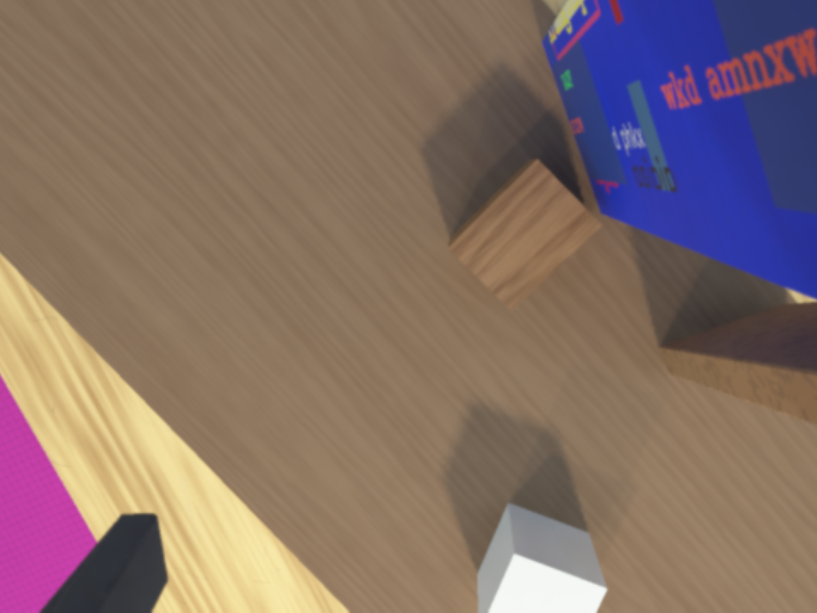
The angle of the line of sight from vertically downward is 14 degrees.
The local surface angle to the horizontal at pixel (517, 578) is 0 degrees.
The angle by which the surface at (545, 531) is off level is 90 degrees.
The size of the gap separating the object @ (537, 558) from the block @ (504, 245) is 7.8cm.
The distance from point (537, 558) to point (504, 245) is 10.3cm.
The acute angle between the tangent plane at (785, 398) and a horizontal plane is 90 degrees.
